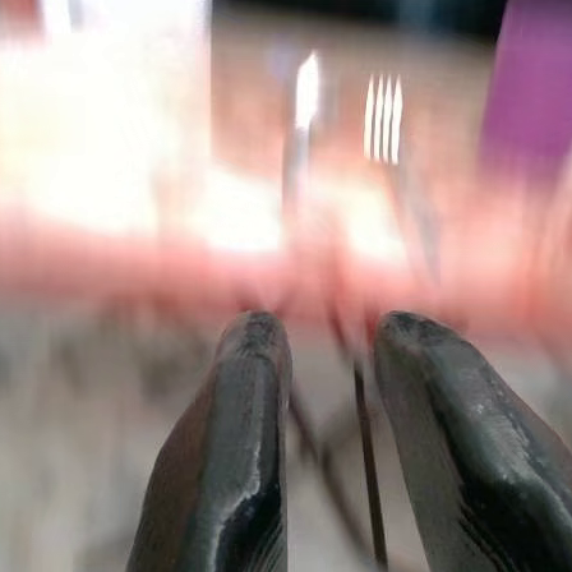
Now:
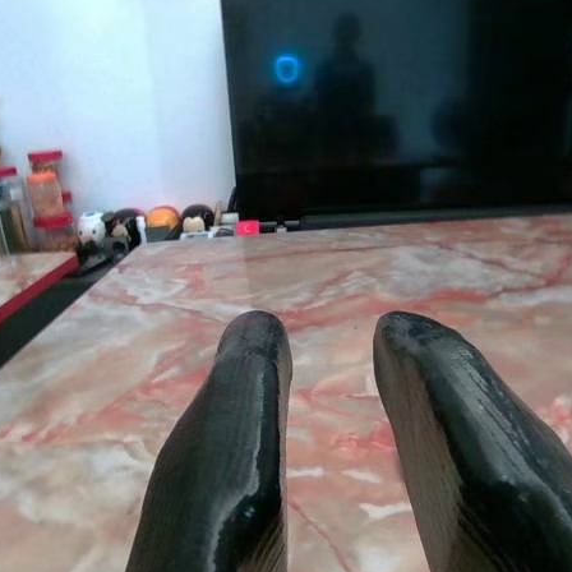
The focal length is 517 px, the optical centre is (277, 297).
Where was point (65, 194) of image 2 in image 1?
out of view
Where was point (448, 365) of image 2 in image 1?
on the gripper
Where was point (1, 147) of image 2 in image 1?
out of view
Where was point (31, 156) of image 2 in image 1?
out of view
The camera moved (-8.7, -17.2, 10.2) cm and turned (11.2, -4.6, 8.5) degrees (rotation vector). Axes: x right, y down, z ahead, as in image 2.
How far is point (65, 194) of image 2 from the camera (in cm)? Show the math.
In image 1: out of view, so can't triangulate
Depth ≈ 144.0 cm
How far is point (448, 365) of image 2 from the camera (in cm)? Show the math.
In image 1: it moves with the camera, so can't triangulate
Depth ≈ 7.3 cm
